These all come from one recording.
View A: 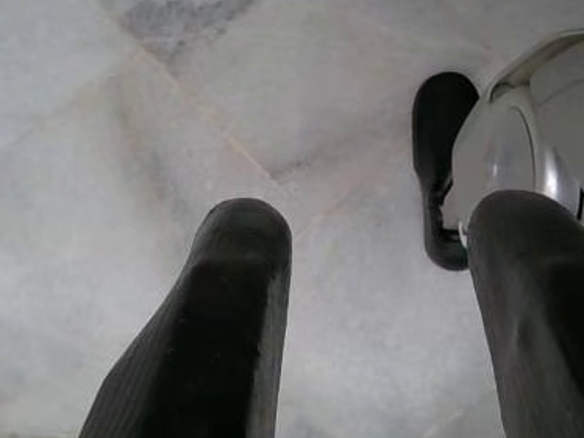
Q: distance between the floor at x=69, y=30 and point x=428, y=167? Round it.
15 inches
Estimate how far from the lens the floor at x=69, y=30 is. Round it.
25 inches
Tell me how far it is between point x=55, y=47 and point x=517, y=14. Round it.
17 inches
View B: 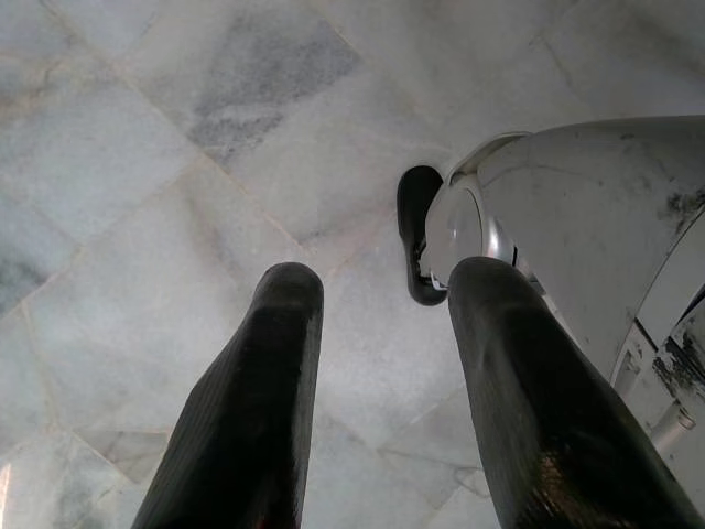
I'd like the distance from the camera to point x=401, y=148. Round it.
24 inches
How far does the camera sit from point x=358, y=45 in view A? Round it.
23 inches
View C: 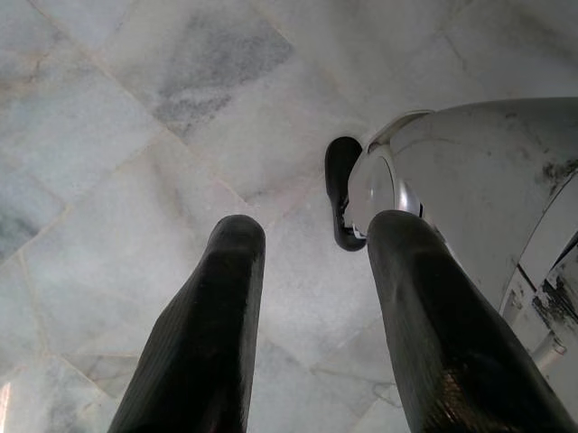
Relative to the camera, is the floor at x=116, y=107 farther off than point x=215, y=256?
yes
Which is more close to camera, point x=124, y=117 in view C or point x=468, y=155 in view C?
point x=468, y=155 in view C
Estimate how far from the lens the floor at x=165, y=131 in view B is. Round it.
24 inches
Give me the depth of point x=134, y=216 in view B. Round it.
24 inches
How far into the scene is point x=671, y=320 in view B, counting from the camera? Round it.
4 inches
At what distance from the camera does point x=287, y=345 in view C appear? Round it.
26 inches
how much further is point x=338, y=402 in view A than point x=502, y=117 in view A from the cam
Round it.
15 inches
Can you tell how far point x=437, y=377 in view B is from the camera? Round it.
25 inches
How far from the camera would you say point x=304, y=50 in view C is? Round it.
23 inches
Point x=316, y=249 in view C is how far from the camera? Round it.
25 inches
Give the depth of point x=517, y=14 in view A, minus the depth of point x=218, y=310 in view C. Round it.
20 inches
